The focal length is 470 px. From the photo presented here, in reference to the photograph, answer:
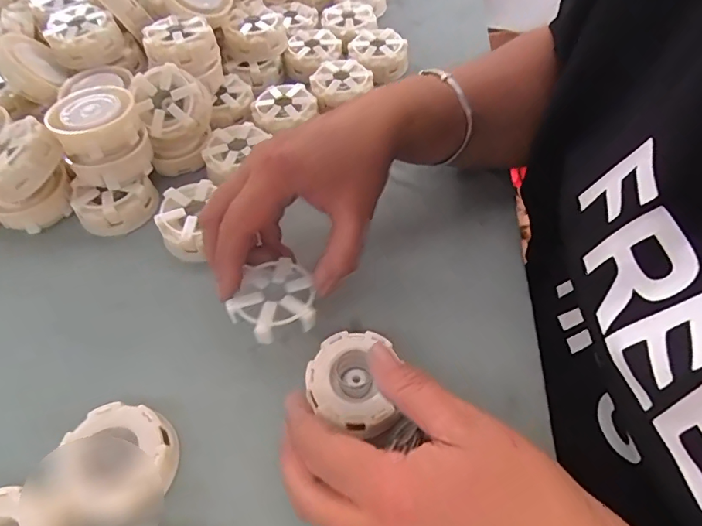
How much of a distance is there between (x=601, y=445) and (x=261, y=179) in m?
0.265

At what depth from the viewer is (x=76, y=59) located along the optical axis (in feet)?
1.342

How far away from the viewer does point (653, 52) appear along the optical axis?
25.1 centimetres

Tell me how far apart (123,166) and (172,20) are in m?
0.153

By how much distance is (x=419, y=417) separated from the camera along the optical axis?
227mm

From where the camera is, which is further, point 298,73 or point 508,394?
point 298,73

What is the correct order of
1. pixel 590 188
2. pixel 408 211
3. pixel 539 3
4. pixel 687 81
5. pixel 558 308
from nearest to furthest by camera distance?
1. pixel 687 81
2. pixel 590 188
3. pixel 558 308
4. pixel 408 211
5. pixel 539 3

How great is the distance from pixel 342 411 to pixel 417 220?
0.167 metres

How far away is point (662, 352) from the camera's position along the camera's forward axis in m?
0.210

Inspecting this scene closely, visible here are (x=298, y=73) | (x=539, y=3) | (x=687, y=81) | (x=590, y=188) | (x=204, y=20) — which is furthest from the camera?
(x=539, y=3)

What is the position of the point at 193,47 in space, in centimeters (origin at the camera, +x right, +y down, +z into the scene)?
(-13.4, -18.3, 40.1)

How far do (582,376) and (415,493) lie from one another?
0.171 m

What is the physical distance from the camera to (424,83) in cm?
33.7

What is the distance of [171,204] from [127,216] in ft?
0.129

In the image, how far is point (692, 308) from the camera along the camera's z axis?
0.206 m

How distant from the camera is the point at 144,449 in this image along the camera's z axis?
0.266 m

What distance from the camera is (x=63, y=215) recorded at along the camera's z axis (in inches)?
15.05

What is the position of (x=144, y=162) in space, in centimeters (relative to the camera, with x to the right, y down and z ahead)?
(-16.3, -7.9, 37.1)

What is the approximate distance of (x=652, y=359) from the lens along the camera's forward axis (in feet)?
0.702

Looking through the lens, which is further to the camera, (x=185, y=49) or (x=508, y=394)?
(x=185, y=49)

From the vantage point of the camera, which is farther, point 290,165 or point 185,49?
point 185,49

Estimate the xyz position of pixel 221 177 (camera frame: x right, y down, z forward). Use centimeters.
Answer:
(-10.7, -7.1, 39.0)

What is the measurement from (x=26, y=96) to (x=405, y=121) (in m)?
0.327
